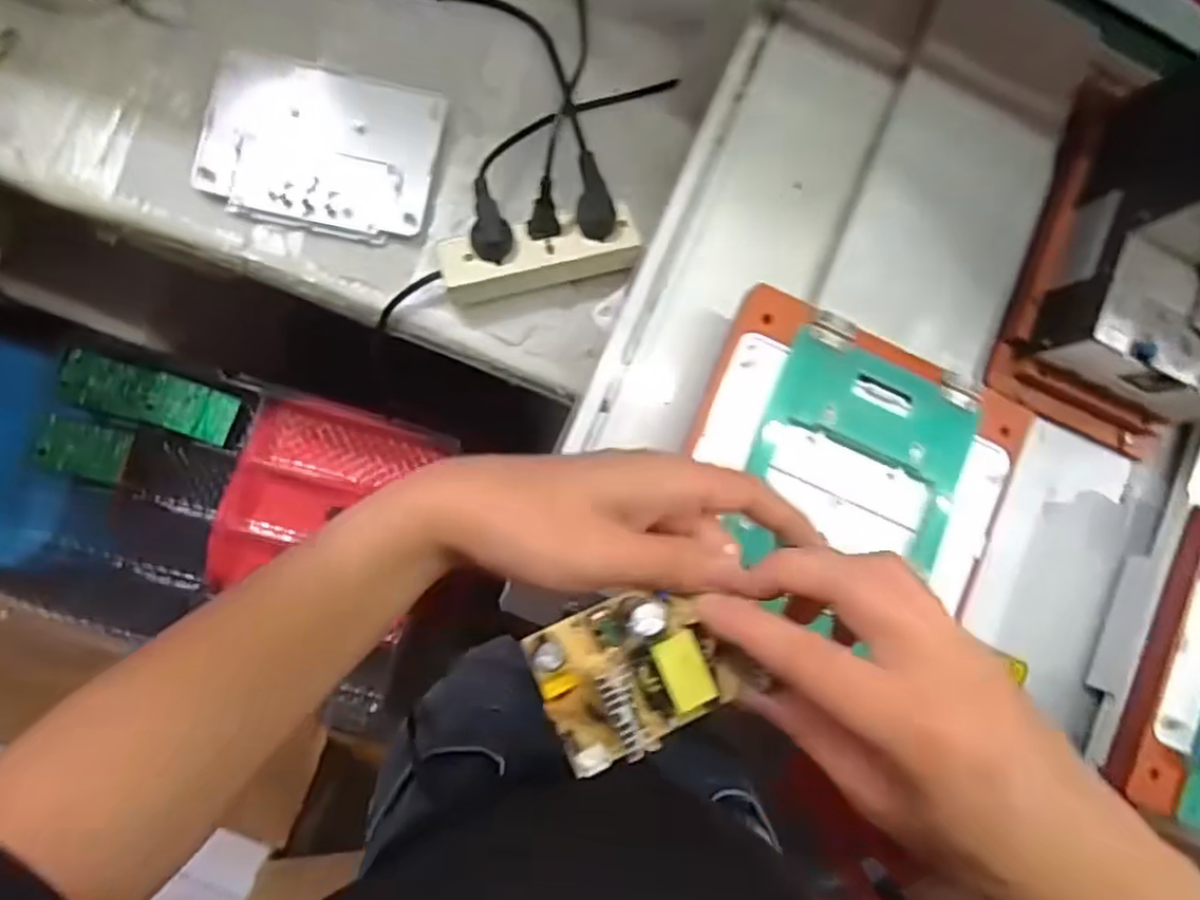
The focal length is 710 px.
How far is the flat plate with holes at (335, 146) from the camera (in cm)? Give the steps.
Edges: (202, 123), (433, 175)
Physical span ≈ 20.3 cm
Apparent span = √((433 - 202)² + (175 - 123)²) = 237 px
Depth = focal length × physical span / apparent span = 710 × 20.3 / 237 = 60.8 cm
